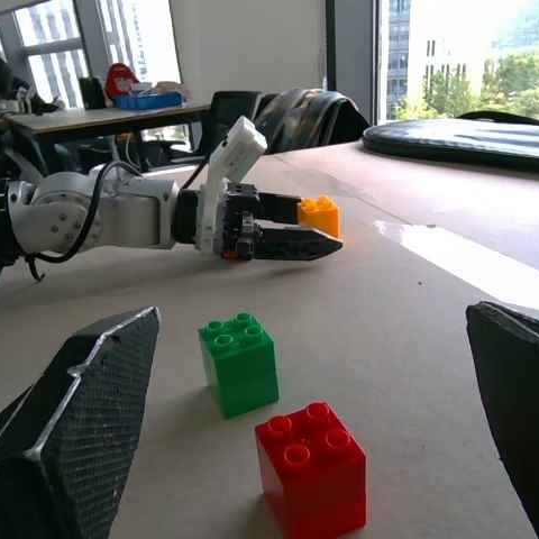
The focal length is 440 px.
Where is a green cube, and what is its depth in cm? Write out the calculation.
Position in the image: (236, 347)
Edges: (228, 321), (253, 407)
Span in the image = √((253 - 228)² + (407 - 321)²) = 90 px
Real span ≈ 4.6 cm
Depth = focal length × real span / span in the image = 440 × 4.6 / 90 = 22.5 cm
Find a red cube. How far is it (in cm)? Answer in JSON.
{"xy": [311, 460], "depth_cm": 15.1}
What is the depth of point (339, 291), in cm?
32.4
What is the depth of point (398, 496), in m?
0.173
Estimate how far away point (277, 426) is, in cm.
16.2
